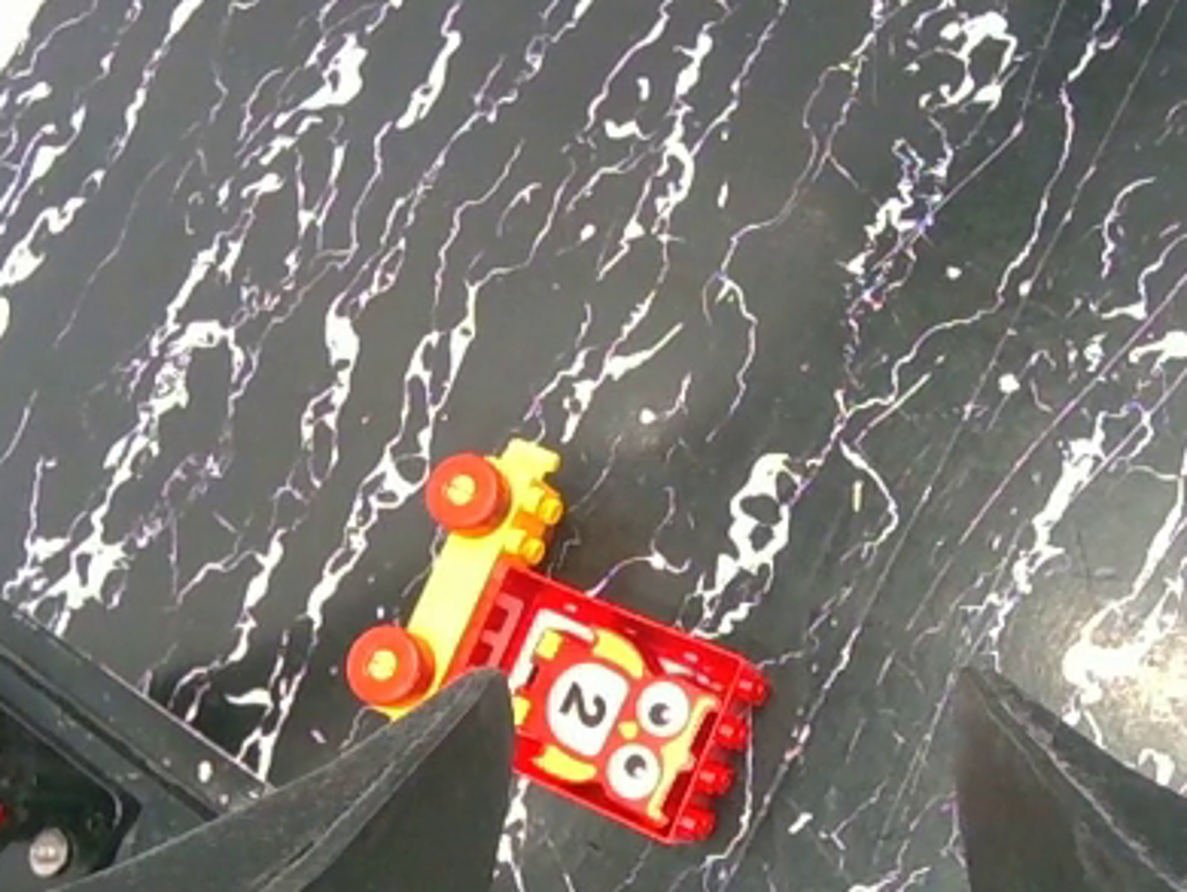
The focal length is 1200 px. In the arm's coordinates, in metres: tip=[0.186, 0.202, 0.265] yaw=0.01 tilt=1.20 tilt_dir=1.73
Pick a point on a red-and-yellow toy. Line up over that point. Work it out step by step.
Red-and-yellow toy: at (634, 710)
Spot straight below the gripper: (1014, 839)
Gap right in the image ≈ -0.118 m
Gap up in the image ≈ 0.042 m
Image right, in the arm's axes = (cos(yaw), sin(yaw)) = (cos(0.01), sin(0.01)) = (1.000, 0.010)
Image up, in the arm's axes = (-sin(yaw), cos(yaw)) = (-0.010, 1.000)
Move = gap right × image right + gap up × image up = -0.118 × (1.000, 0.010) + 0.042 × (-0.010, 1.000) = (-0.118, 0.041) m
New position = tip + move = (0.186, 0.202) + (-0.118, 0.041) = (0.068, 0.243) m
Length of the move = √((-0.118)² + 0.041²) = 0.125 m
Lined up to begin with (within 0.02 m)? 0.125 ≥ 0.02, so no
